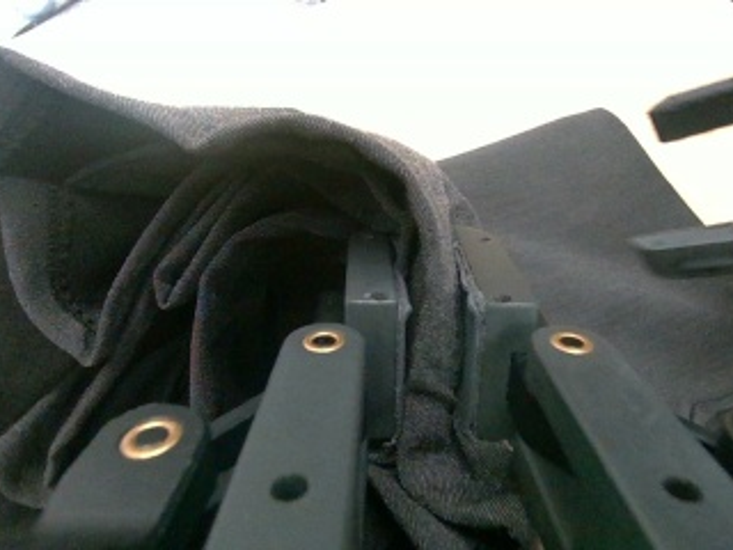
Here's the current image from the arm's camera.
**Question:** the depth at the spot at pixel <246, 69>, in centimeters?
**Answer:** roughly 34.8 cm

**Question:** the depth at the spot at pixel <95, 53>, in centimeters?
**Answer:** roughly 35.6 cm

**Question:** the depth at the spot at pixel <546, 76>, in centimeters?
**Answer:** roughly 34.1 cm

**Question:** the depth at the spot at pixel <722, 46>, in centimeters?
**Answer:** roughly 35.2 cm

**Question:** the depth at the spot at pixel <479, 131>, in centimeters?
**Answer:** roughly 32.0 cm

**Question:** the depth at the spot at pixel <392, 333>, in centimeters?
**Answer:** roughly 8.7 cm

